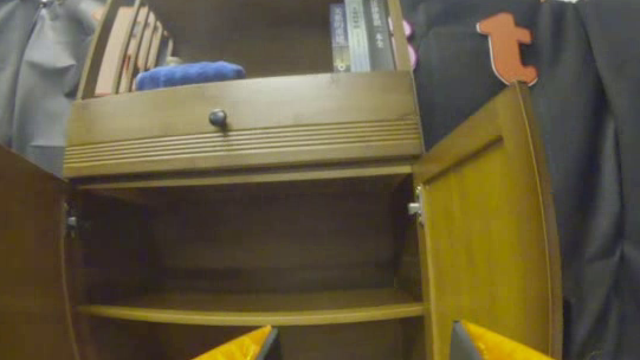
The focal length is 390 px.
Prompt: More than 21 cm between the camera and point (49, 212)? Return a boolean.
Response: true

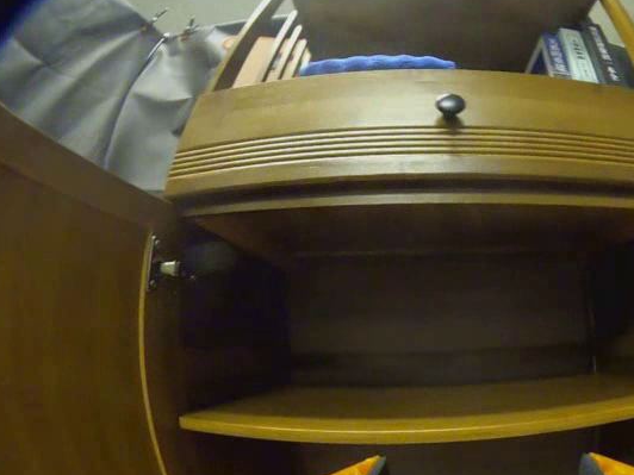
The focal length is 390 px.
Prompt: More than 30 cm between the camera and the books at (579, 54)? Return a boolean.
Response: true

